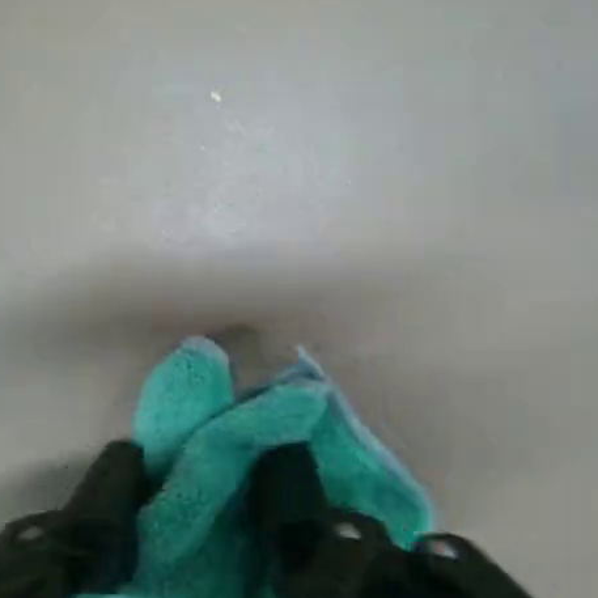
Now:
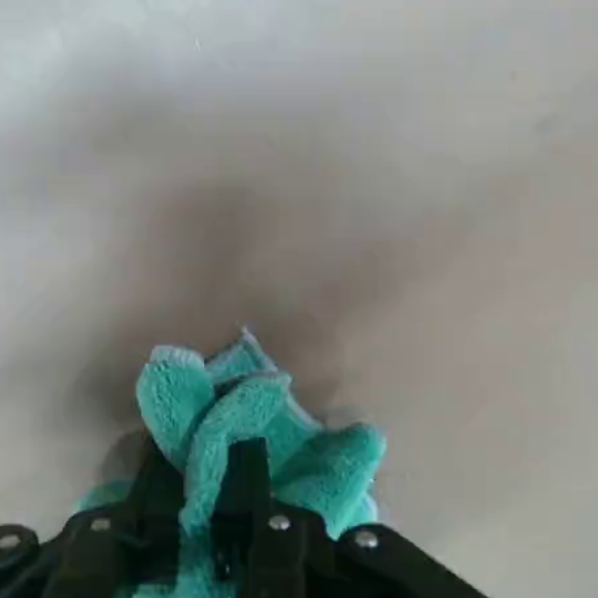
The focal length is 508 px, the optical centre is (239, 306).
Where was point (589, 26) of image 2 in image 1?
out of view
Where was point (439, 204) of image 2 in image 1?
out of view
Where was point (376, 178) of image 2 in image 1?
out of view
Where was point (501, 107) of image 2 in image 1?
out of view
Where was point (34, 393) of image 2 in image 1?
[585, 470]
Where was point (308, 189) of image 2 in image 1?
out of view
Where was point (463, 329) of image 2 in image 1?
out of view
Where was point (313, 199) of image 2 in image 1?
out of view
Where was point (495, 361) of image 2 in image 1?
out of view
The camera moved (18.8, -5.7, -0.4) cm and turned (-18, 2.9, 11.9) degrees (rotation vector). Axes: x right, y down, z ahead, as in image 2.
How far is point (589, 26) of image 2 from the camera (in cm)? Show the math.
Match in image 1: out of view, so can't triangulate
Depth by eye ≈ 16.3 cm
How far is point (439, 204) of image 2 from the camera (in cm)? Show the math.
Match in image 1: out of view, so can't triangulate
Depth by eye ≈ 18.0 cm
